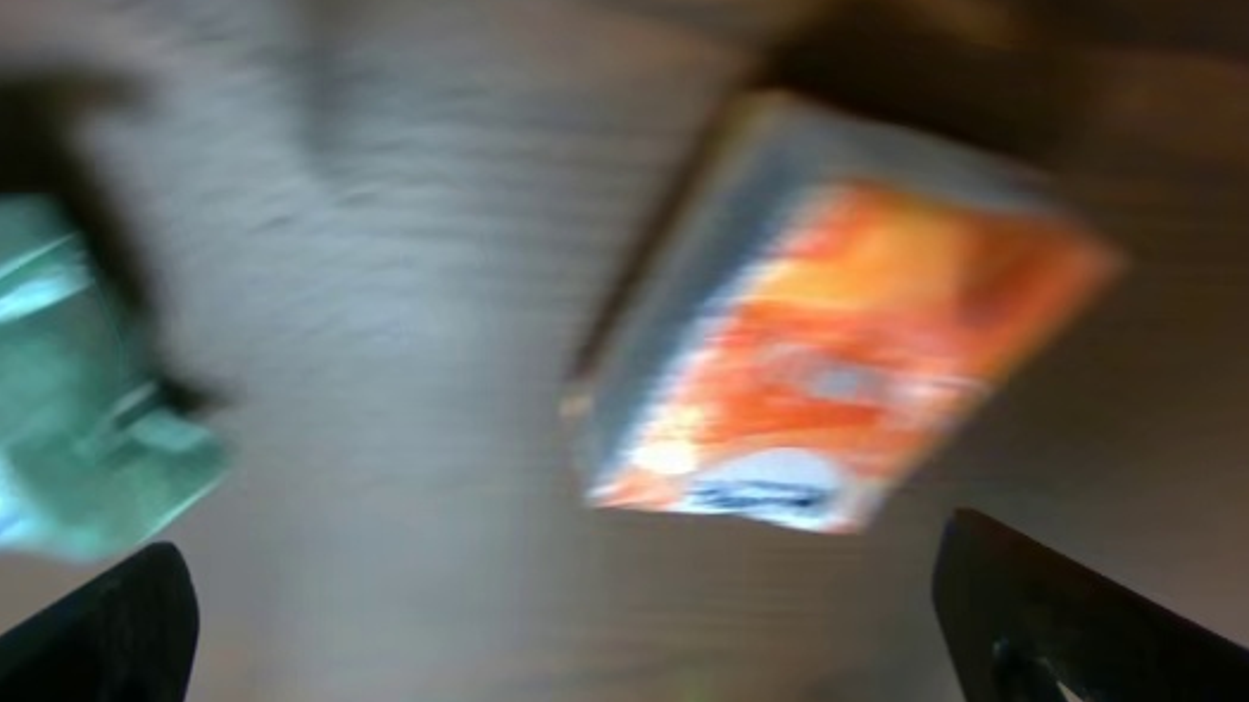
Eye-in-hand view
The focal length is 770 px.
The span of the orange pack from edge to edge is 55 millimetres.
